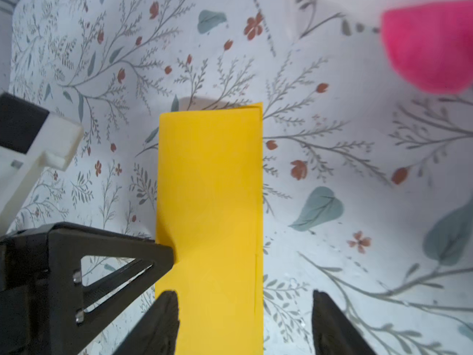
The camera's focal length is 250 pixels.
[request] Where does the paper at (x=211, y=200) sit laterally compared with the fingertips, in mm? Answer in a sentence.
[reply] The arm's lateral step to align the jaws with the paper at (x=211, y=200) is 23 mm to the left.
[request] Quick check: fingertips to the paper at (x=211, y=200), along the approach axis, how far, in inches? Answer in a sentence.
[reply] Measured along the approach axis, the fingertips are short of the paper at (x=211, y=200) by 3.6 in.
